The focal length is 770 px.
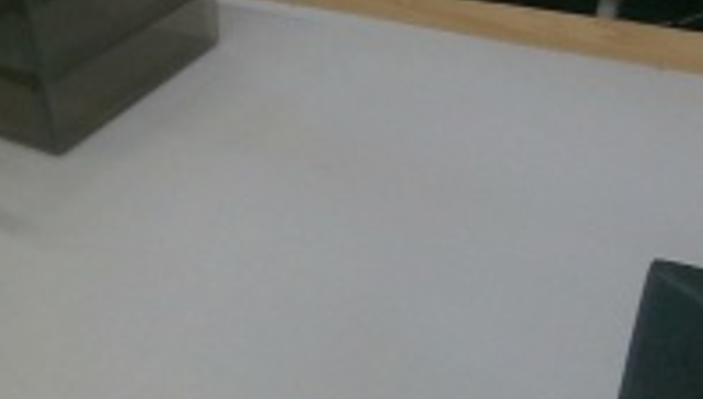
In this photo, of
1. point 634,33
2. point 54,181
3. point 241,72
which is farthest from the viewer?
point 634,33

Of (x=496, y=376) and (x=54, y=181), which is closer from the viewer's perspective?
(x=496, y=376)

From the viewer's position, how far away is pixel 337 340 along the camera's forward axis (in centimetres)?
24.6

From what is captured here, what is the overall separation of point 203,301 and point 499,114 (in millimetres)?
172

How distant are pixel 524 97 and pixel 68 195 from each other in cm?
21.2

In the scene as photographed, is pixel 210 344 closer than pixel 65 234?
Yes

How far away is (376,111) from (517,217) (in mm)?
94

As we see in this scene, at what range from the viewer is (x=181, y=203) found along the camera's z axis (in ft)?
0.998

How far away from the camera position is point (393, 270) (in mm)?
275

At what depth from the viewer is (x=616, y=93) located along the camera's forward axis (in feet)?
1.249

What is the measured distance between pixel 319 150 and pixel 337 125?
0.022 m

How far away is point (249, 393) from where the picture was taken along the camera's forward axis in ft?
0.742

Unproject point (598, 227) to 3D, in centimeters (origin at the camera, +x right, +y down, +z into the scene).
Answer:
(8.6, 1.1, 29.8)

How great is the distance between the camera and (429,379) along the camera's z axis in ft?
0.769

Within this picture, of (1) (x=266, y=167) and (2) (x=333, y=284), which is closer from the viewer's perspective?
(2) (x=333, y=284)

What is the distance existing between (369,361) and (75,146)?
0.590 ft

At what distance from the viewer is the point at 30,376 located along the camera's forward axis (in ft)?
0.743

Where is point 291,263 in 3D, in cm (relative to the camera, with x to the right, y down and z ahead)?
(-2.2, 2.3, 27.7)

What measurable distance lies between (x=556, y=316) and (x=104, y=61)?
218 millimetres

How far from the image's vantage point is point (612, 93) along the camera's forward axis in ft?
1.248

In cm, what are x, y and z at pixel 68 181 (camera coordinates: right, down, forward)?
(-12.1, -0.8, 31.5)

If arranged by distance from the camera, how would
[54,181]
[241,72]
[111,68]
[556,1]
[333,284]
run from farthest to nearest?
[556,1], [241,72], [111,68], [54,181], [333,284]

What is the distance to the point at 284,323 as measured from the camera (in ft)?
0.826
